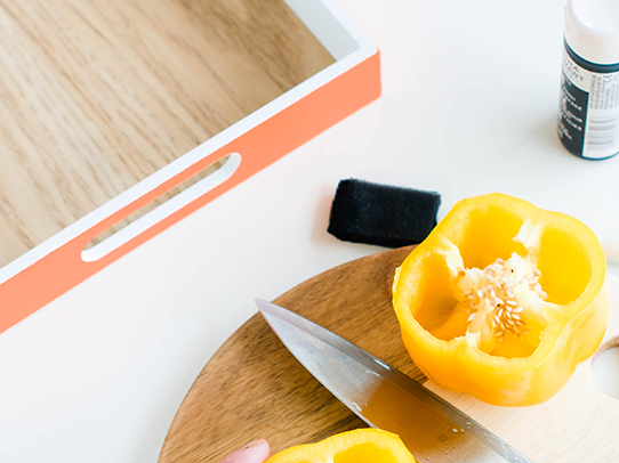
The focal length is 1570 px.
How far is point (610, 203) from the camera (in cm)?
76.8
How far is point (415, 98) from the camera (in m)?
0.798
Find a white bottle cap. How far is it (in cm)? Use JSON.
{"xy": [605, 19], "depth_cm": 68.6}
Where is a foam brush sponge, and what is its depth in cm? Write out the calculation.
Pixel: (382, 213)
Opposite edges: (331, 211), (435, 216)
Apparent size = sqrt((435 - 331)^2 + (216 - 211)^2) = 104 px
True size ≈ 4.9 cm
Depth = focal length * true size / apparent size = 1570 * 4.9 / 104 = 74.0 cm
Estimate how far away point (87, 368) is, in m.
0.737
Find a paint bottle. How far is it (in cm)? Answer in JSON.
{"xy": [601, 66], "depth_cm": 70.0}
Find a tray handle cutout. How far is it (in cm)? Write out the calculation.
Pixel: (161, 208)
Opposite edges: (82, 258), (240, 157)
Apparent size = sqrt((240 - 82)^2 + (258 - 157)^2) = 188 px
True size ≈ 8.9 cm
Depth = focal length * true size / apparent size = 1570 * 8.9 / 188 = 74.3 cm
